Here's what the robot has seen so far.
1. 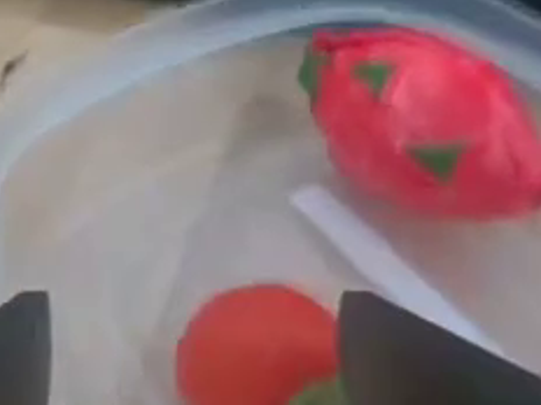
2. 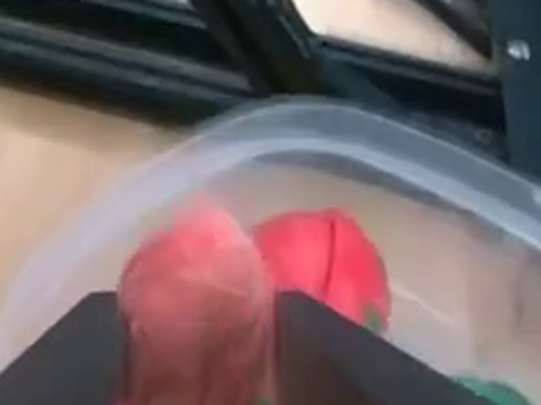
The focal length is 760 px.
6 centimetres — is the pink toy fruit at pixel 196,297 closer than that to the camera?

no

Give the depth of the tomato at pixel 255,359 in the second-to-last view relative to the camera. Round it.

17 centimetres

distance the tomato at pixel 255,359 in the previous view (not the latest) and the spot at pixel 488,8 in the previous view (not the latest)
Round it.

14 centimetres

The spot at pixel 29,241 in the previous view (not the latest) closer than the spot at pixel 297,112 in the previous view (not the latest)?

yes

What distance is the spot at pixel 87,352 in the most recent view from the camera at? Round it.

8 centimetres

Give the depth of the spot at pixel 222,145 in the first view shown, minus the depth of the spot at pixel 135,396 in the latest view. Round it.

15 centimetres

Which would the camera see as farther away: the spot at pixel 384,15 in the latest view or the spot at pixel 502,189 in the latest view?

the spot at pixel 384,15 in the latest view

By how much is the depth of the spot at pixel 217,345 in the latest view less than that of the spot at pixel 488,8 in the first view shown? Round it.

14 centimetres

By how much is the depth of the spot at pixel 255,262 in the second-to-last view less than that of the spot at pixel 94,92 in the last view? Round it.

9 centimetres

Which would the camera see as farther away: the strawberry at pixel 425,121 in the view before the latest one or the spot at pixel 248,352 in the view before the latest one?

the strawberry at pixel 425,121 in the view before the latest one

